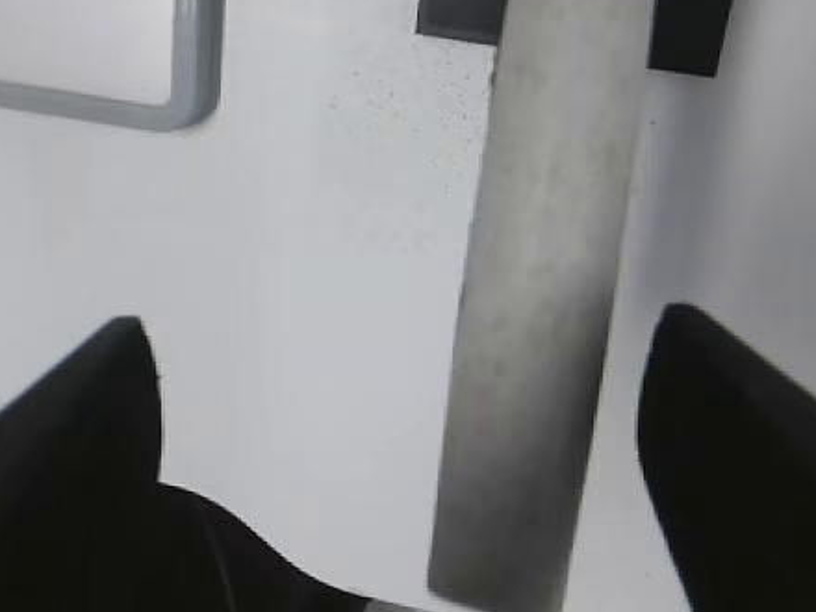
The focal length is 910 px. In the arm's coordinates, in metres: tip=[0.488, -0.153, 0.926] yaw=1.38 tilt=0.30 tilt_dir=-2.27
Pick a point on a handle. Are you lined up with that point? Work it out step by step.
Handle: pixel (548, 249)
Going straight down, the gripper lands at: (524, 151)
Gap right in the picture ≈ 0.019 m
Gap up in the picture ≈ 0.022 m (measured parallel to the ground, though from here the point appears below the landing spot)
Picture right, in the arm's axes = (cos(yaw), sin(yaw)) = (cos(1.38), sin(1.38)) = (0.190, 0.982)
Picture up, in the arm's axes = (-sin(yaw), cos(yaw)) = (-0.982, 0.190)
Move = gap right × picture right + gap up × picture up = 0.019 × (0.190, 0.982) + 0.022 × (-0.982, 0.190) = (-0.018, 0.023) m
Goal = tip + move = (0.488, -0.153) + (-0.018, 0.023) = (0.470, -0.130) m
Distance to move = √((-0.018)² + 0.023²) = 0.029 m
Lined up (within 0.02 m)? 0.029 ≥ 0.02, so no
